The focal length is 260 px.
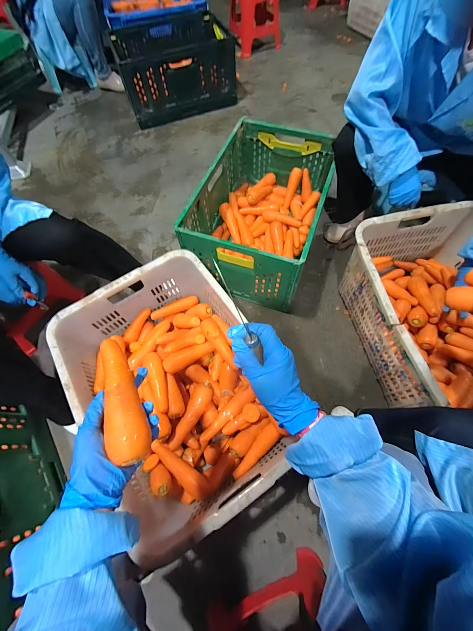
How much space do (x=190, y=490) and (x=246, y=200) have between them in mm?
1032

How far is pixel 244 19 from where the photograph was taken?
1753 millimetres

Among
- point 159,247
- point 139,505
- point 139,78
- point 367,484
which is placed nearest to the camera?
point 367,484

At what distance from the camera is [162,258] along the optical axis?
73.6cm

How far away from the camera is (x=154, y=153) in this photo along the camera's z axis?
4.742ft

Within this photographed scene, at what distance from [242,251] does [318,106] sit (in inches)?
61.05

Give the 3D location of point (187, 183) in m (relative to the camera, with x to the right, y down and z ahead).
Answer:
(-0.248, -0.667, 1.316)

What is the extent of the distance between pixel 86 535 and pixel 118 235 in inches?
45.06

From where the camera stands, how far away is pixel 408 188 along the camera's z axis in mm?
750

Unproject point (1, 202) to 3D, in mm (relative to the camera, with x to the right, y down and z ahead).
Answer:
(-563, -272, 625)

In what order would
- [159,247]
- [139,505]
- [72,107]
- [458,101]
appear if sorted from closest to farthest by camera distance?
[139,505] < [458,101] < [159,247] < [72,107]

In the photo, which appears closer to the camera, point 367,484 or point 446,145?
point 367,484

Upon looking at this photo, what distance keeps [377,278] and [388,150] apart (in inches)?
13.94

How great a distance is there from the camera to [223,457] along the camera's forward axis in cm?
70.1

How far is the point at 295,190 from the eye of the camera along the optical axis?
113.2 cm

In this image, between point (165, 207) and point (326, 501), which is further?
point (165, 207)

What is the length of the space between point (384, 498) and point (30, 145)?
2.215 m

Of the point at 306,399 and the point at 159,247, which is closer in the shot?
the point at 306,399

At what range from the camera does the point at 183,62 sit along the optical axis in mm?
1417

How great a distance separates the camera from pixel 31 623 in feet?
0.783

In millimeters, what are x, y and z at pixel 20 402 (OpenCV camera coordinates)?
(-648, 261, 783)

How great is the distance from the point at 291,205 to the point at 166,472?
107.9cm

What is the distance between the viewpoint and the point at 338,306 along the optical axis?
0.955m
